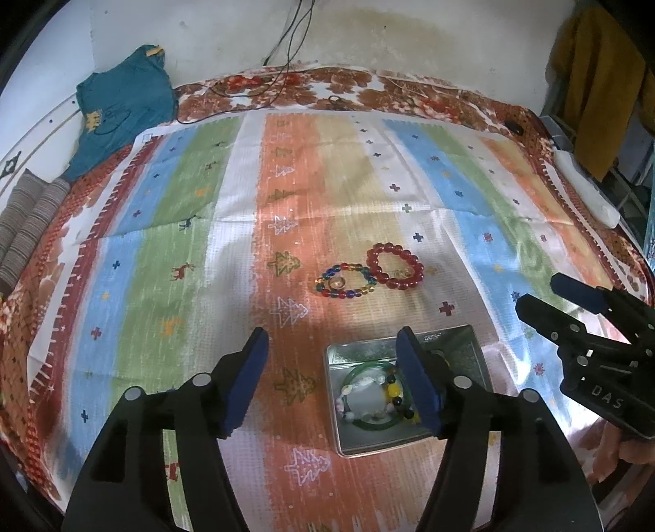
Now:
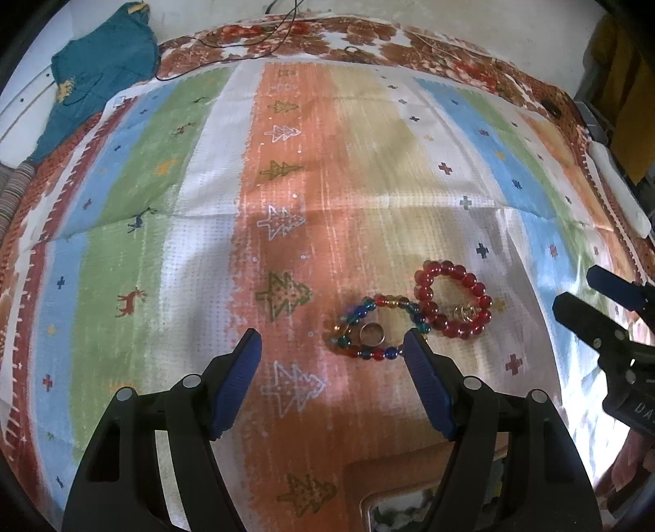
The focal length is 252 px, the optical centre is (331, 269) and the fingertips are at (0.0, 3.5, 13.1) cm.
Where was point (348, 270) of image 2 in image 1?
[324, 251]
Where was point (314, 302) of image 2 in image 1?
[302, 267]
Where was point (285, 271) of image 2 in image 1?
[285, 250]
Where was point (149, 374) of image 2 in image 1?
[194, 311]
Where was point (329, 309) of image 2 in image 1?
[311, 271]
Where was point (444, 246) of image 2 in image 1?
[388, 235]
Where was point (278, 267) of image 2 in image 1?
[281, 249]
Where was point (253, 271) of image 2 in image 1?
[266, 252]
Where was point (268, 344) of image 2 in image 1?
[274, 289]
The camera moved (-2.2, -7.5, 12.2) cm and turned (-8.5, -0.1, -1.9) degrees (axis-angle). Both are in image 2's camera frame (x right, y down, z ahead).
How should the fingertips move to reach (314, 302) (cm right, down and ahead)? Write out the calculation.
In image 1: (302, 267)
Lens distortion: small
Without the rotation = (302, 267) rotated by (8.5, 0.1, 1.9) degrees = (303, 228)
Shift in y = 228 - 302 = -74 px
Pixels from centre = 228 - 269 = -41 px
Depth = (focal length · move down - pixels from centre · move ahead) / shift = (252 · (-7.5) - (-41) · 12.2) / (-74) = (-1890 - (-500.2)) / (-74) = -1389.8 / (-74) = 18.8 cm
Right of the camera = (x - centre x) · depth / focal length = (314 - 331) · 18.8 / 252 = -1.3 cm
Down from the camera = (y - centre y) · depth / focal length = (302 - 269) · 18.8 / 252 = 2.5 cm
From the fingertips = (right, down, depth) - fingertips = (-1.3, 2.5, 18.8) - (0.0, 3.5, 13.1) = (-1.3, -1.0, 5.7) cm
Would closing now pinch that exact spot? no
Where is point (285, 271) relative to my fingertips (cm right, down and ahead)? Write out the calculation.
In image 1: (285, 250)
Lens distortion: small
Without the rotation = (285, 250) rotated by (8.5, 0.1, 1.9) degrees = (286, 210)
Shift in y = 210 - 271 = -61 px
Pixels from centre = 210 - 269 = -59 px
Depth = (focal length · move down - pixels from centre · move ahead) / shift = (252 · (-7.5) - (-59) · 12.2) / (-61) = (-1890 - (-719.8)) / (-61) = -1170.2 / (-61) = 19.2 cm
Right of the camera = (x - centre x) · depth / focal length = (285 - 331) · 19.2 / 252 = -3.5 cm
Down from the camera = (y - centre y) · depth / focal length = (271 - 269) · 19.2 / 252 = 0.2 cm
From the fingertips = (right, down, depth) - fingertips = (-3.5, 0.2, 19.2) - (0.0, 3.5, 13.1) = (-3.5, -3.3, 6.1) cm
Would closing now pinch that exact spot? no
